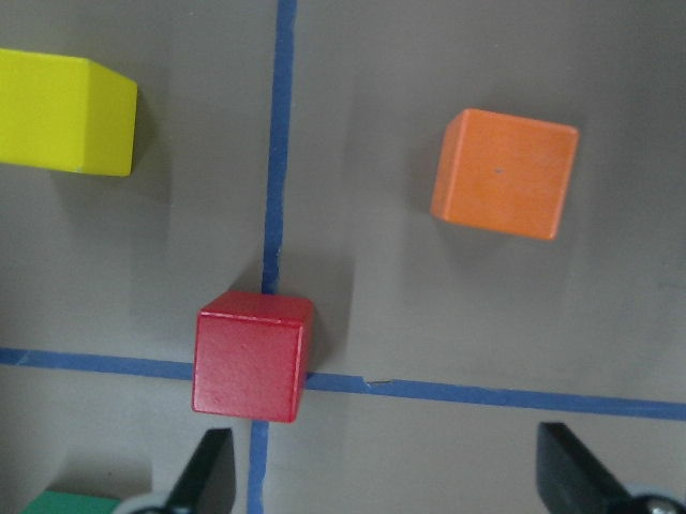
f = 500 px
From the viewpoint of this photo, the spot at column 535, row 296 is 260 millimetres away.
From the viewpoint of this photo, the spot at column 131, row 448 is 282 millimetres away.
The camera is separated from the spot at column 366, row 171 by 256 millimetres.
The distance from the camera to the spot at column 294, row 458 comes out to 279 millimetres.
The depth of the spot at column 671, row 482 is 270 millimetres.
